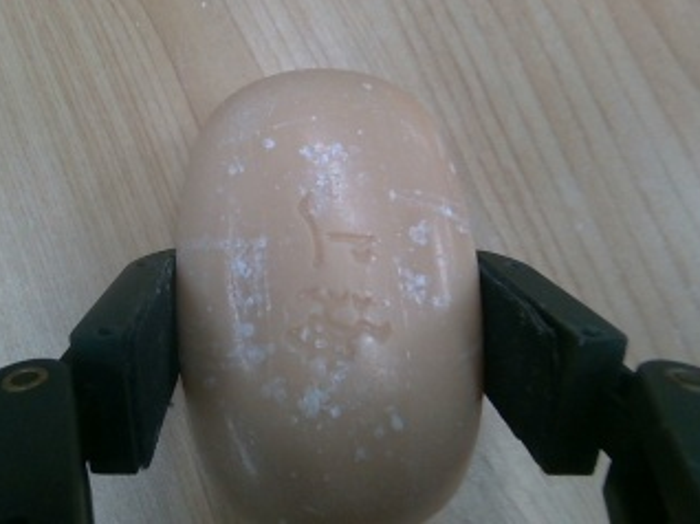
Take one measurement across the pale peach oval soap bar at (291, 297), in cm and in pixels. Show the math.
Physical size ≈ 5.2 cm
Endpoints: (179, 302), (478, 291)
Apparent size = √((478 − 179)² + (302 − 291)²) = 299 px
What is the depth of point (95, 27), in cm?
12.4
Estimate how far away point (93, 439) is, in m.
0.068
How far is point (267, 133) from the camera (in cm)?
8.3
